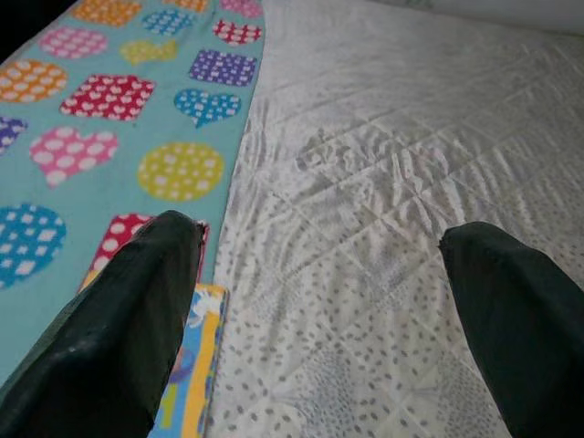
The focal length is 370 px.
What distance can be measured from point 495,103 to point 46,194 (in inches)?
36.98

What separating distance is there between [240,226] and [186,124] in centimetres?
25.2

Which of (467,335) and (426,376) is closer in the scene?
(467,335)

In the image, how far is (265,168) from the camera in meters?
0.62

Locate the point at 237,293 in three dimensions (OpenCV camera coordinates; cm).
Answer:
(-6.8, 9.7, 46.4)

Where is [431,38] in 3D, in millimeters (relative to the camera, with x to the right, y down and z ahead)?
(409, -522, 1092)

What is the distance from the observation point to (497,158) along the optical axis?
0.73m

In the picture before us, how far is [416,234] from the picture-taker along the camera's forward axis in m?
0.57

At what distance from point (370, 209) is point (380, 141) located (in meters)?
0.19

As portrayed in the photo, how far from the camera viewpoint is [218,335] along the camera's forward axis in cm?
41.8

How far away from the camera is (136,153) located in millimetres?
600

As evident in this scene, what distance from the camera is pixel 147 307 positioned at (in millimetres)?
66

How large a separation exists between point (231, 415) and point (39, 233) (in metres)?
0.34

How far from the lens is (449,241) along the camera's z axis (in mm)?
103

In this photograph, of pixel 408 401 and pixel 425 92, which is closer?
pixel 408 401

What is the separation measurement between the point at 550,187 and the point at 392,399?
0.54 meters

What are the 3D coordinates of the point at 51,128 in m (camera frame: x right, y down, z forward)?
(-0.398, -0.145, 0.613)

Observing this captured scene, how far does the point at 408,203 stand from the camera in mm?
612

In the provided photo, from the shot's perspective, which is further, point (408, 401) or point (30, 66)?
point (30, 66)

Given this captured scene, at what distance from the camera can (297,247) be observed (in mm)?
521

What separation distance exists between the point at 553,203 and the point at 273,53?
0.67 m

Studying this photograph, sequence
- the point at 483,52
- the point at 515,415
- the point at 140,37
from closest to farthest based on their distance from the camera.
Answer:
the point at 515,415
the point at 140,37
the point at 483,52

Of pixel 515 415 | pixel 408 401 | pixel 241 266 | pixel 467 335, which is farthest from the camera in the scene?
pixel 241 266
